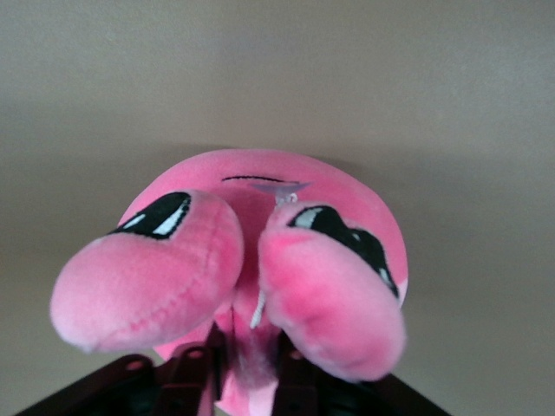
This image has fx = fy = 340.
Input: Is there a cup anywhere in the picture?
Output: No, there is no cup in view.
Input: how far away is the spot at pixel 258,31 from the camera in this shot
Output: Its depth is about 227 mm.
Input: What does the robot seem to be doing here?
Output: Gripping a plush toy
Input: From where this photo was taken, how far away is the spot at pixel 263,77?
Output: Depth: 236 mm.
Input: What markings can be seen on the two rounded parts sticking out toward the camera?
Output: They have black patches with white highlights that look like cartoon eyes.
